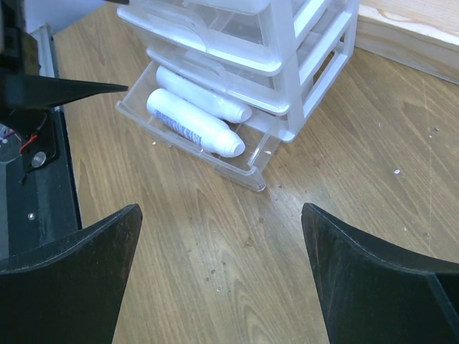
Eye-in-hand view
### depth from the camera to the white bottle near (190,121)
Approximately 36.3 centimetres

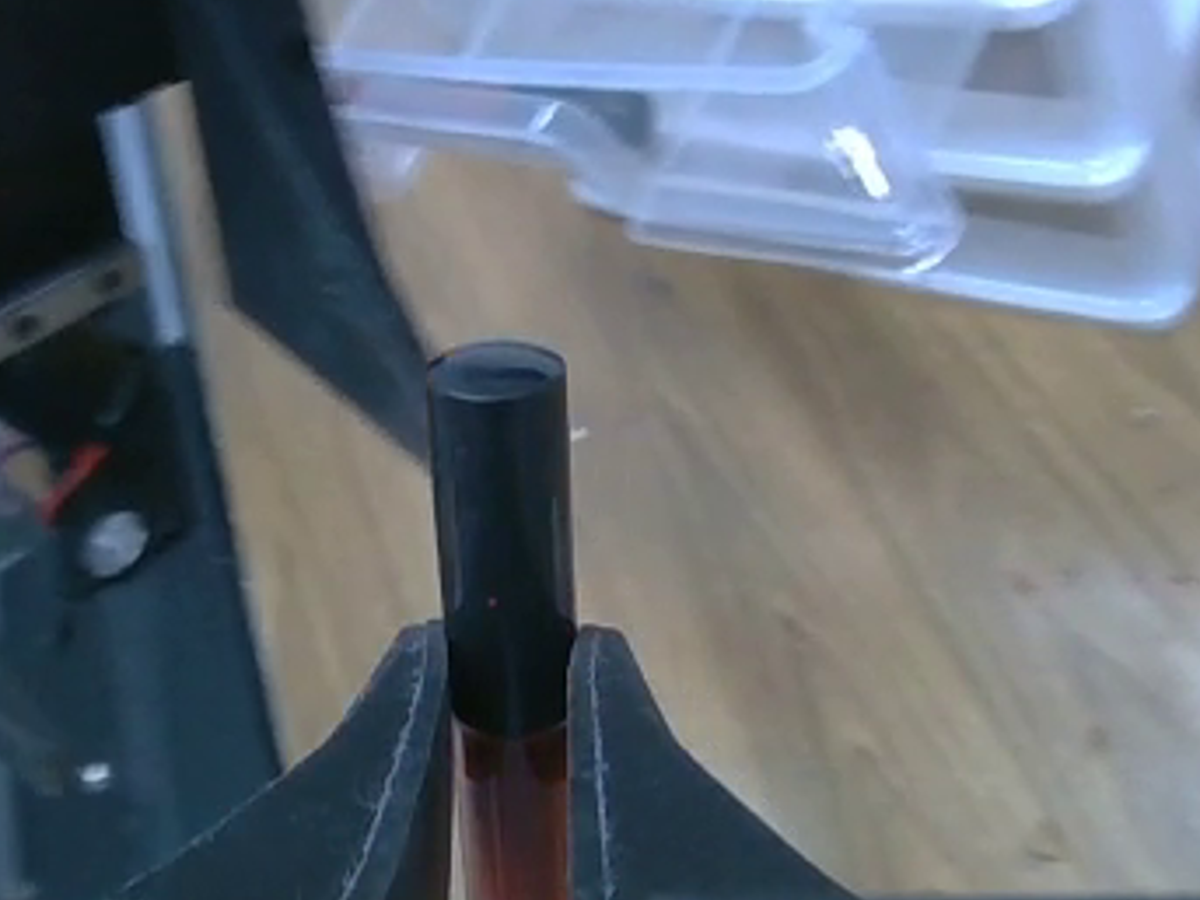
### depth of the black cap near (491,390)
Approximately 12.6 centimetres

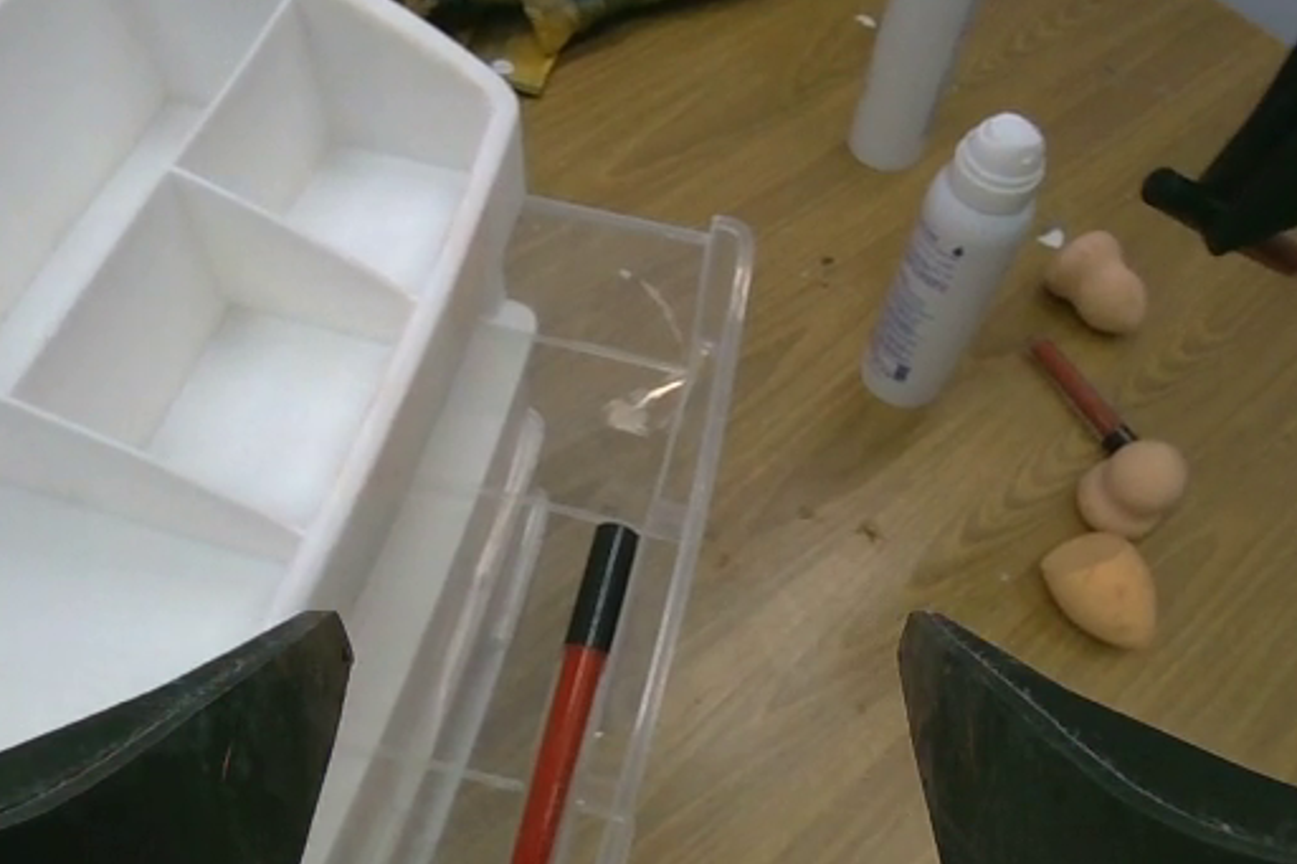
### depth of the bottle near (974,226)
Approximately 39.0 centimetres

